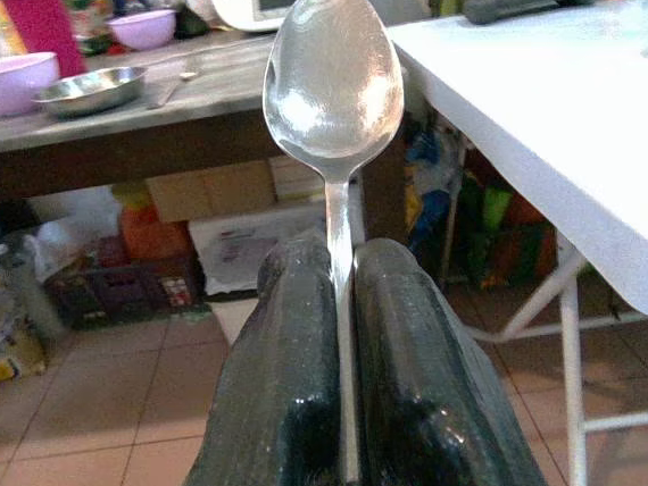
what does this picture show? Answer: a gripper with two dark fingers holding a metal spoon upright in a cluttered room, with bowls on a table behind it, a white table to the right and a tiled floor below.
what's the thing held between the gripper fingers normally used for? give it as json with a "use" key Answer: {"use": "eating, stirring or scooping food"}
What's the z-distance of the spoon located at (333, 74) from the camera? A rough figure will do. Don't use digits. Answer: Twelve centimetres
